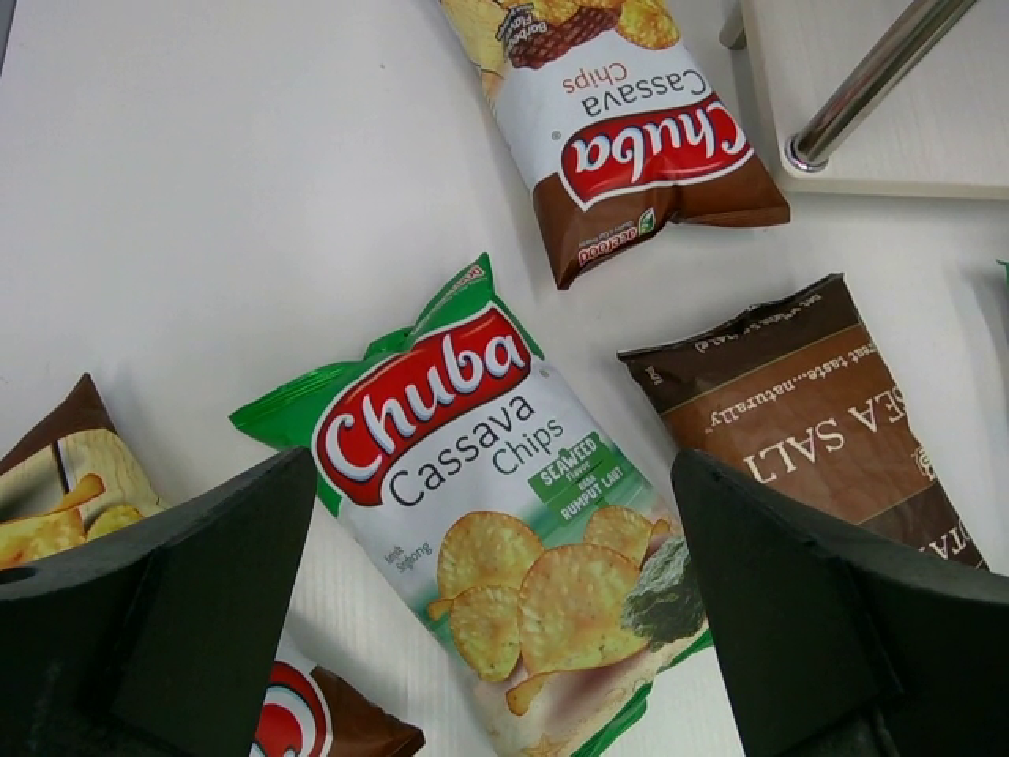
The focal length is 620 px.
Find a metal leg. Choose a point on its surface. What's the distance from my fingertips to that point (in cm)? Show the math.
Where the fingertips would meet: at (499, 464), depth: about 14.9 cm
Metal leg: at (811, 149), depth: about 39.2 cm
Ahead = object depth - fingertip depth = 39.2 - 14.9 = 24.3 cm
Right of the fingertips: about 19.8 cm
Down from the fingertips: about -17.1 cm
Straight-line distance = sqrt(ahead^2 + right^2 + down^2) = sqrt(24.3^2 + 19.8^2 + (-17.1)^2) = 35.7 cm
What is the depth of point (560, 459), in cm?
31.9
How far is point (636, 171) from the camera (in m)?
0.380
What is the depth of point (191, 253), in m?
0.409
